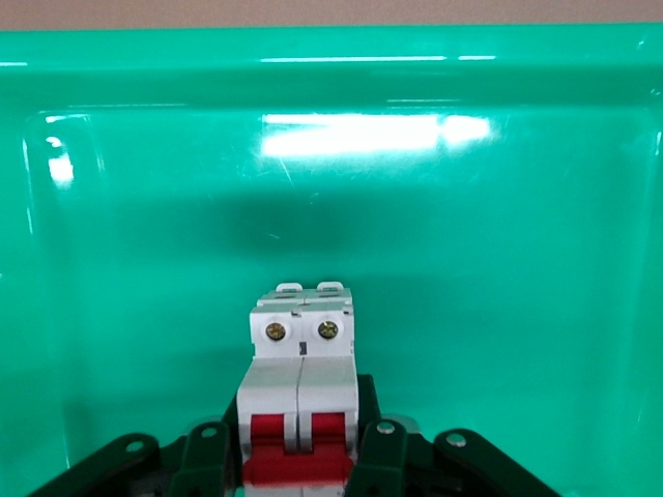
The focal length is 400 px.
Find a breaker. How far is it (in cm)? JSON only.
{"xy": [297, 393], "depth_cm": 12.2}
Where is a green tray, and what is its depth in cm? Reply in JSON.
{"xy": [463, 173], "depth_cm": 18.1}
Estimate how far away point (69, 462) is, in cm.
20.8
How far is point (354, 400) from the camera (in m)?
0.121
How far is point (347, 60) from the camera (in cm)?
14.7
